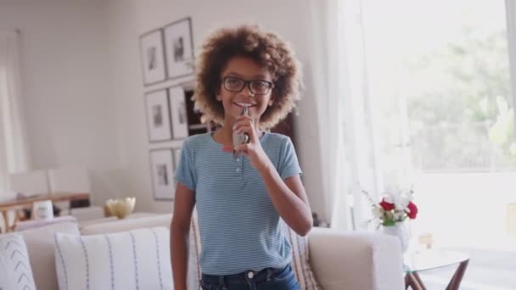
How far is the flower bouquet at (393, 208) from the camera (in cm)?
263.1
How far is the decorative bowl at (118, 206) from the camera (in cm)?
342.4
